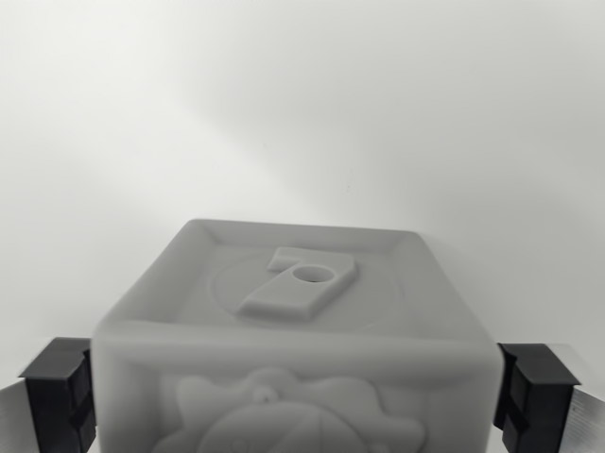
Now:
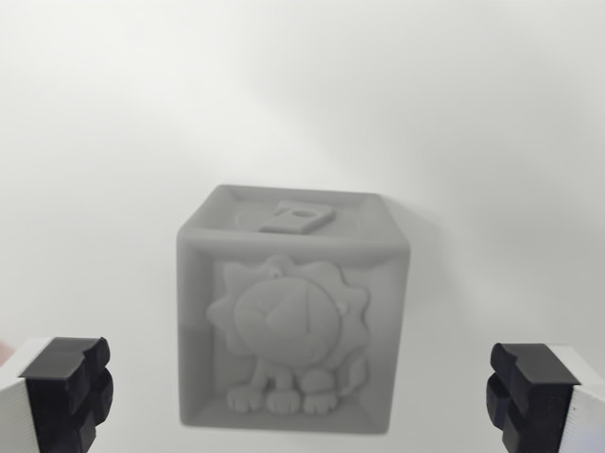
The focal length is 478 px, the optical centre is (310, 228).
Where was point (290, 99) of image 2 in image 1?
[293, 99]
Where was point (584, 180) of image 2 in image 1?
out of view
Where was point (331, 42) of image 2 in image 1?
[353, 15]
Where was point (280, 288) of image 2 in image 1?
[274, 419]
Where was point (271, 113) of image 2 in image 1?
[266, 119]
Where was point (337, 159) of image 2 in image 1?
[361, 184]
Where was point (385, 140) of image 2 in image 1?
[429, 157]
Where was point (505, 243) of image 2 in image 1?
[595, 302]
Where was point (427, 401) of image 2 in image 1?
out of view
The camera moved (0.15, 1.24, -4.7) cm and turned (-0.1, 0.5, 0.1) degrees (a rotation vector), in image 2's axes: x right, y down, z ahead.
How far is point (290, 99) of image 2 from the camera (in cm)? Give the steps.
In image 1: (293, 99)
Lens distortion: small
Without the rotation = (293, 99) rotated by (0.1, -0.5, -0.1) degrees = (289, 98)
Disparity in x = 289 - 290 = -1 px, too small to triangulate
Depth ≈ 15.1 cm
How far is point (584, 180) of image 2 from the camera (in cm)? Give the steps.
In image 1: out of view, so can't triangulate
Depth ≈ 15.9 cm
